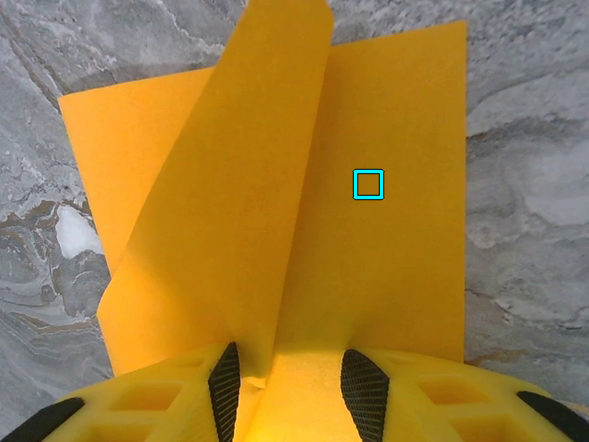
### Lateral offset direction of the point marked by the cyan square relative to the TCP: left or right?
Right, that's it.

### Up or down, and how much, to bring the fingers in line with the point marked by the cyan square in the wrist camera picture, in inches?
I'd say 2 in up.

